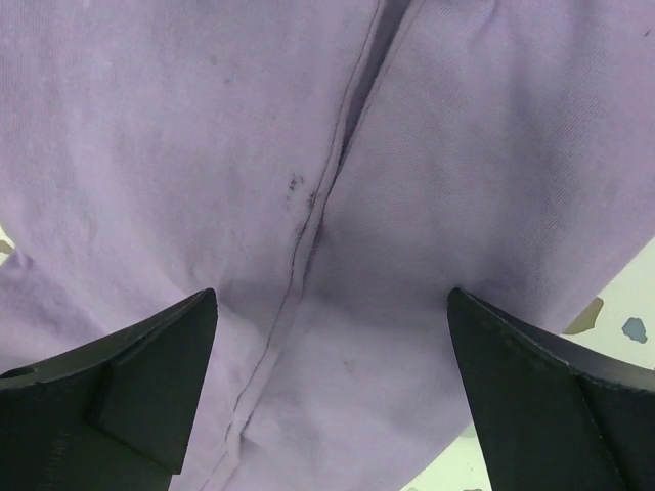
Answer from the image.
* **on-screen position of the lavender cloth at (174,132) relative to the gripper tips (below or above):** above
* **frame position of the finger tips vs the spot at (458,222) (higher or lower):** lower
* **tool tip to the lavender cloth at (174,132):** 8.2 centimetres
